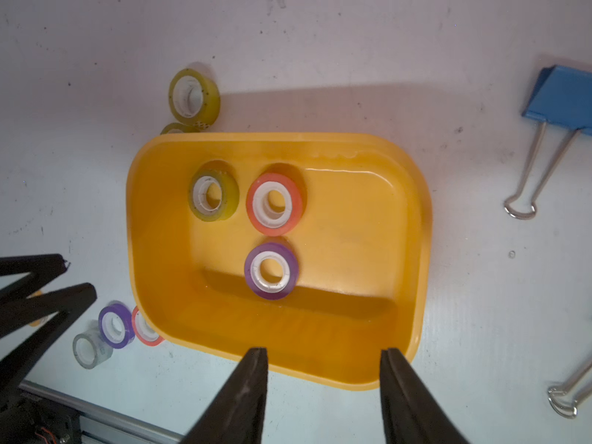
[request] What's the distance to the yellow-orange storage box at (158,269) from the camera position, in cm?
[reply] I'd estimate 24.2 cm.
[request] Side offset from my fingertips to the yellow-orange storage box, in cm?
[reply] 16.9 cm left, approximately.
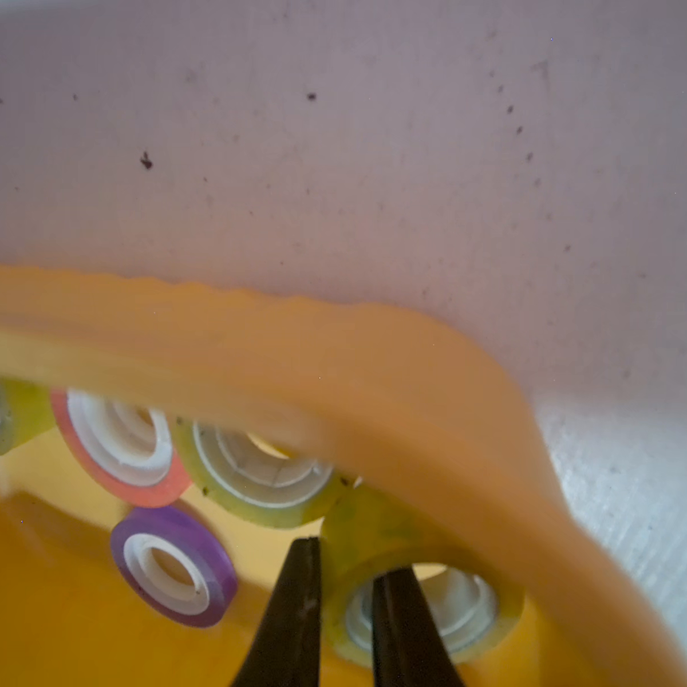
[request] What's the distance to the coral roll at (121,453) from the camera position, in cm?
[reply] I'd estimate 12.7 cm.
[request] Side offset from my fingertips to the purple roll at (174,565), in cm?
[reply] 7.8 cm left, approximately.
